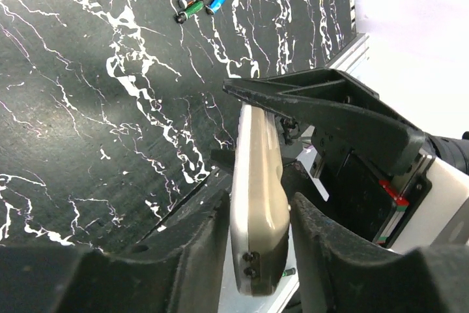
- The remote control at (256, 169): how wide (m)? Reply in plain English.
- Around 0.024m across.
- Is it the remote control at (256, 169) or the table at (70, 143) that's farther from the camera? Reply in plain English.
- The more distant is the table.
